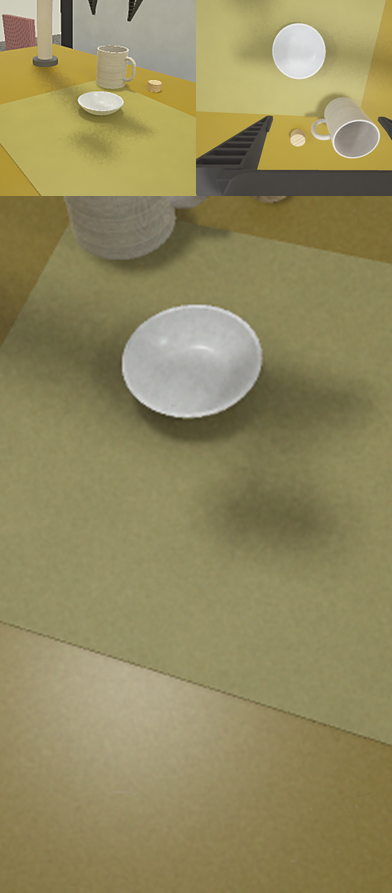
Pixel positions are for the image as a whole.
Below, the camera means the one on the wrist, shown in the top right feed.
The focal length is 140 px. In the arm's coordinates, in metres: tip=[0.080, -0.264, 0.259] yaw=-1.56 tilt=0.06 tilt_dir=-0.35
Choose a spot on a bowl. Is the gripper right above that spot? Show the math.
Bowl: at (299, 51)
Where the gripper would land: (312, 74)
Offset right in the image ≈ -0.028 m
Offset up in the image ≈ 0.044 m
Image right, in the arm's axes = (cos(yaw), sin(yaw)) = (cos(-1.56), sin(-1.56)) = (0.011, -1.000)
Image up, in the arm's axes = (-sin(yaw), cos(yaw)) = (1.000, 0.011)
Move = offset right × image right + offset up × image up = -0.028 × (0.011, -1.000) + 0.044 × (1.000, 0.011) = (0.044, 0.028) m
Goal = tip + move = (0.080, -0.264) + (0.044, 0.028) = (0.124, -0.236) m
Distance to move = √(0.044² + 0.028²) = 0.052 m
Lined up (within 0.02 m)? 0.052 ≥ 0.02, so no
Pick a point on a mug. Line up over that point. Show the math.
Mug: at (352, 133)
Where the gripper would land: (312, 74)
Offset right in the image ≈ 0.100 m
Offset up in the image ≈ -0.138 m
Image right, in the arm's axes = (cos(yaw), sin(yaw)) = (cos(-1.56), sin(-1.56)) = (0.011, -1.000)
Image up, in the arm's axes = (-sin(yaw), cos(yaw)) = (1.000, 0.011)
Move = offset right × image right + offset up × image up = 0.100 × (0.011, -1.000) + (-0.138) × (1.000, 0.011) = (-0.137, -0.102) m
Goal = tip + move = (0.080, -0.264) + (-0.137, -0.102) = (-0.057, -0.366) m
Distance to move = √((-0.137)² + (-0.102)²) = 0.171 m
Lined up already (within 0.02 m)? 0.171 ≥ 0.02, so no
